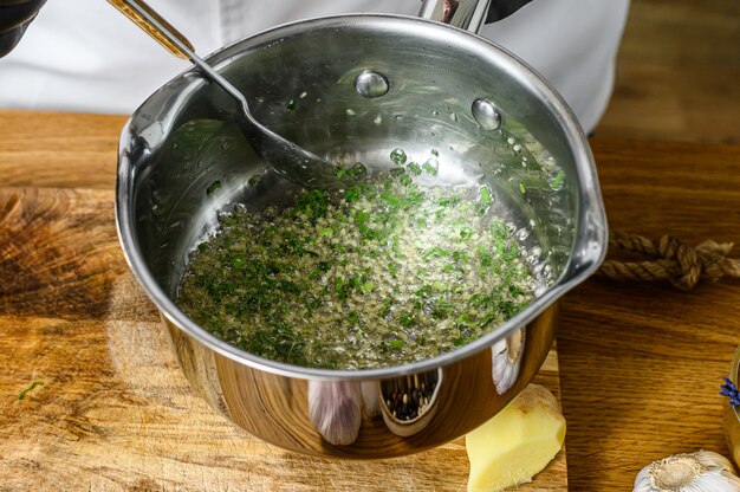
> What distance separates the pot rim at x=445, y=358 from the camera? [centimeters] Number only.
45.5
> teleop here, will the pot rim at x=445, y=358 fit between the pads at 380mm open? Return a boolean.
true
